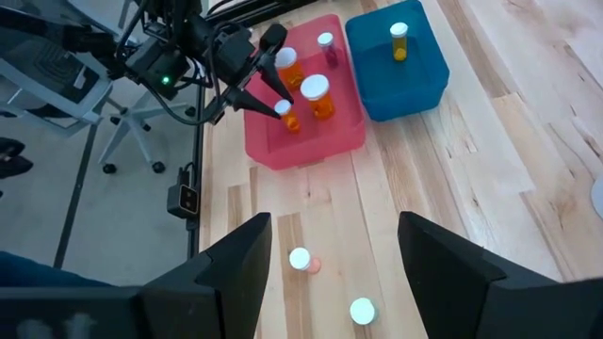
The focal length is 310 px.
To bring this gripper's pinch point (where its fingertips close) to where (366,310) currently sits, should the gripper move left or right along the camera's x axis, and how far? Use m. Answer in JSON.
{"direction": "right", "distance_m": 0.061}

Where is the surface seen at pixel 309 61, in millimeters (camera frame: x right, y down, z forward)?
(15, -223, 614)

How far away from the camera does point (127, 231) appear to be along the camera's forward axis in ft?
5.479

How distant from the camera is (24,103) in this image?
1.311 m

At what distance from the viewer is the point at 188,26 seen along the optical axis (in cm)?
42.0

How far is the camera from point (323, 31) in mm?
588

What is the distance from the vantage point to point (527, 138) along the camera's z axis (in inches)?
16.34

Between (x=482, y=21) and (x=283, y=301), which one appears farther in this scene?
(x=482, y=21)

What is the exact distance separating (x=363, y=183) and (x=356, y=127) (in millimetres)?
85

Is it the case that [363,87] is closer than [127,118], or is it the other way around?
[363,87]

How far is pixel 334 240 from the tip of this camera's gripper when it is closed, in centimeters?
34.2

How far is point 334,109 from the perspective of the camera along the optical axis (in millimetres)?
531

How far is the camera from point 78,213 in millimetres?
1862

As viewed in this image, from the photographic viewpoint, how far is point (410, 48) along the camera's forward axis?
54.5 centimetres

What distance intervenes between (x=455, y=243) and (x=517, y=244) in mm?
370

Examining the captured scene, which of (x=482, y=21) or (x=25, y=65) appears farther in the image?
(x=25, y=65)

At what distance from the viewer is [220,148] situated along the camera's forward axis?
1.929 ft

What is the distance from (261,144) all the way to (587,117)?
467mm

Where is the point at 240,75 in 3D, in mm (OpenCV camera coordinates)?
(-91, -143, 451)

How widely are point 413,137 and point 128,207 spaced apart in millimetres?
1748

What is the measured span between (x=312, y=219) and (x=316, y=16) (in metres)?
0.462

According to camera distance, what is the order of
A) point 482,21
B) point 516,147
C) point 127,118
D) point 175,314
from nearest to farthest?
1. point 175,314
2. point 516,147
3. point 482,21
4. point 127,118

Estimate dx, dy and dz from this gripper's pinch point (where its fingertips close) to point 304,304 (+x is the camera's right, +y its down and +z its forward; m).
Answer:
(-0.007, 0.161, 0.305)

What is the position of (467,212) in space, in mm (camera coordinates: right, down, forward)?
(218, 52, 399)

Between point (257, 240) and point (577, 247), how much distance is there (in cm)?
42.5

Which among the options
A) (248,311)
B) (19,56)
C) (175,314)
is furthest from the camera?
(19,56)

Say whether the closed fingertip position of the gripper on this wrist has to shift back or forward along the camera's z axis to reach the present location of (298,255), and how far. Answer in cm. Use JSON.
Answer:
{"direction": "forward", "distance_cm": 27.4}
